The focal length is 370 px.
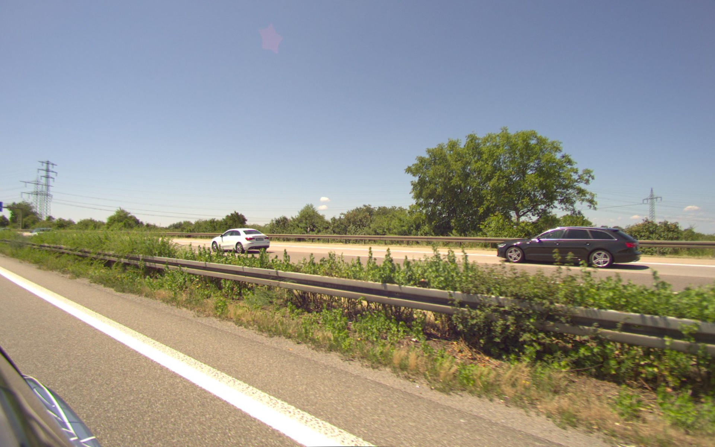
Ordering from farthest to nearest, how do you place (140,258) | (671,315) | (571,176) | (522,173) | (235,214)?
1. (235,214)
2. (522,173)
3. (571,176)
4. (140,258)
5. (671,315)

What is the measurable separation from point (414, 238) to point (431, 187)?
4.14m

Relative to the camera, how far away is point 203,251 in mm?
8730

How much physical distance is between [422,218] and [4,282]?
24.3 meters

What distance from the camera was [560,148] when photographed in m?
23.5

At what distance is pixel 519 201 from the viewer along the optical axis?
24.4m

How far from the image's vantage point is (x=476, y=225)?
26.3 metres

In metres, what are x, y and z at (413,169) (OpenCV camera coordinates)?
(4.60, -3.85, 27.85)

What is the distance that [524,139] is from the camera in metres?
23.2

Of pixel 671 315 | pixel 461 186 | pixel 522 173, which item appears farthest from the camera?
pixel 461 186

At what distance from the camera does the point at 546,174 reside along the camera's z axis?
902 inches

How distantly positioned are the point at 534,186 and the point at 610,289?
67.0 ft

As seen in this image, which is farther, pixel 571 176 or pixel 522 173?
pixel 522 173

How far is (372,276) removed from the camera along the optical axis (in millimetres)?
11632

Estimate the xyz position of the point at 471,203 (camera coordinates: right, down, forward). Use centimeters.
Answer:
(885, -131, 2750)

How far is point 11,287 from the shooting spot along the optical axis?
9.54m

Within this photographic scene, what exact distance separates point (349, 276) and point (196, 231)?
1817 inches

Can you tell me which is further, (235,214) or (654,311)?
(235,214)

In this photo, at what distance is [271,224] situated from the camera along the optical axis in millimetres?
46657

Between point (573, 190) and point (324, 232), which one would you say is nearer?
point (573, 190)

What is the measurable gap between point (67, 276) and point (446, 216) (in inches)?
898

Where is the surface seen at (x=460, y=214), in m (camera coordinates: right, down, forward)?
(7.88, -0.53, 26.96)

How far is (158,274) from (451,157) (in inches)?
882
